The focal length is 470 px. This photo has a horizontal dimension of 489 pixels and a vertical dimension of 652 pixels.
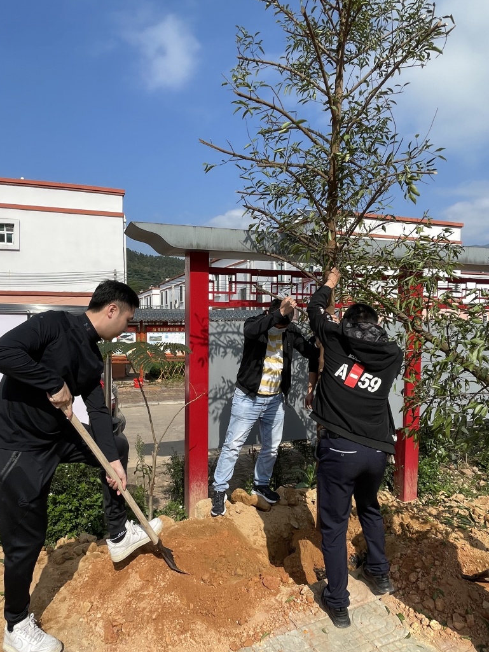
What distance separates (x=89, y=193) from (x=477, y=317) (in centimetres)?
1915

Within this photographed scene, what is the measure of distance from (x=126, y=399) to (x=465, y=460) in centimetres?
1186

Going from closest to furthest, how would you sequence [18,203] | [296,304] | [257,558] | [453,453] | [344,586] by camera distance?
[344,586], [257,558], [296,304], [453,453], [18,203]

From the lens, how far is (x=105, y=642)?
2.43m

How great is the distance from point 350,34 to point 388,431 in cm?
282

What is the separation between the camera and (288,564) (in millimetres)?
3299

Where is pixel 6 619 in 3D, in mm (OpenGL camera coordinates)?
(-1221, -1499, -2312)

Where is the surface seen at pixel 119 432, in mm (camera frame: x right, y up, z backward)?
(-1130, -959, -4148)

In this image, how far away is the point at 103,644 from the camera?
95.3 inches

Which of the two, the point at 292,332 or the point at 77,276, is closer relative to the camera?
the point at 292,332

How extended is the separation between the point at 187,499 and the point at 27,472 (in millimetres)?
2347

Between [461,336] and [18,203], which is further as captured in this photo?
[18,203]

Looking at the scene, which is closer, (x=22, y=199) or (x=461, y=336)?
(x=461, y=336)

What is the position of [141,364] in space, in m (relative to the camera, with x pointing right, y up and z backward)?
(-0.88, -0.33, -3.92)

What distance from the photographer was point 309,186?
3.56m

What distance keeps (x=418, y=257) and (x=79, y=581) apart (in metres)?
3.33

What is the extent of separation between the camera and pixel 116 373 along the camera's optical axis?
2025 centimetres

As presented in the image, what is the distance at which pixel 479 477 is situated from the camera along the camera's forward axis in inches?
222

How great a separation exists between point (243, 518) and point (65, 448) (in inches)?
71.1

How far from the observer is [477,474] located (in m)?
5.72

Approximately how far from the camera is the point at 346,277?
378 centimetres

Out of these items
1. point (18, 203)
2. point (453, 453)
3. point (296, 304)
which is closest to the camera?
point (296, 304)

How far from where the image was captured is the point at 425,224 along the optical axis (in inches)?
152
